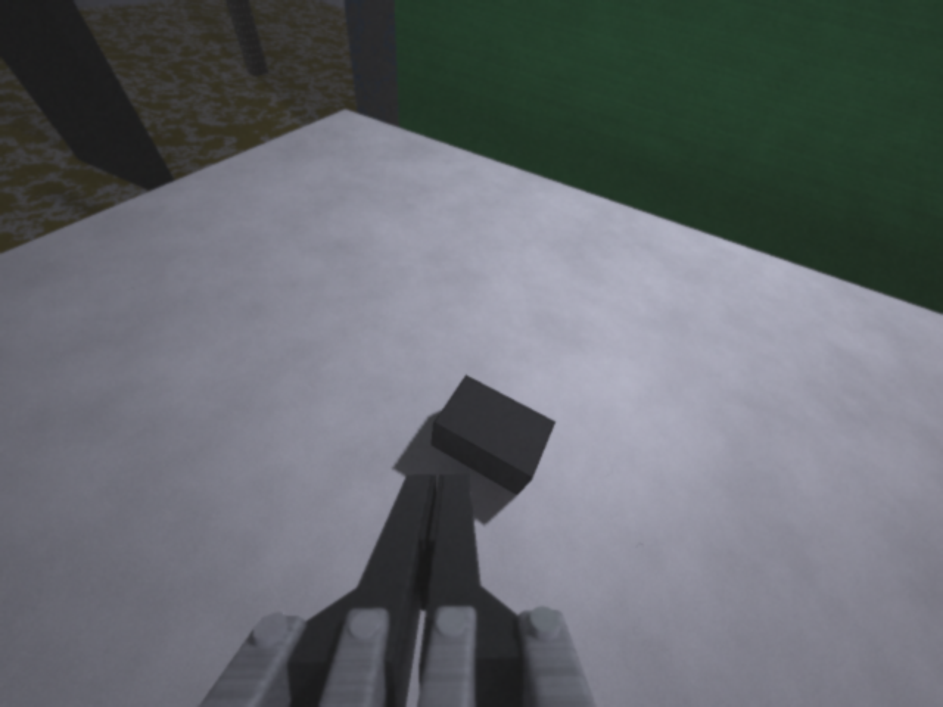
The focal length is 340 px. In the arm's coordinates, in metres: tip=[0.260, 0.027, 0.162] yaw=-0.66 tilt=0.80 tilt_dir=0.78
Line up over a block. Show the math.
Block: at (492, 435)
Spot straight below the gripper: (430, 539)
Offset right in the image ~ 0.029 m
Offset up in the image ~ 0.043 m
Image right, in the arm's axes = (cos(yaw), sin(yaw)) = (cos(-0.66), sin(-0.66)) = (0.790, -0.613)
Image up, in the arm's axes = (-sin(yaw), cos(yaw)) = (0.613, 0.790)
Move = offset right * image right + offset up * image up = 0.029 * (0.790, -0.613) + 0.043 * (0.613, 0.790) = (0.049, 0.016) m
New position = tip + move = (0.260, 0.027) + (0.049, 0.016) = (0.309, 0.043) m
Length of the move = sqrt(0.049**2 + 0.016**2) = 0.052 m
Lined up before moving (within 0.02 m)? 0.052 >= 0.02, so no
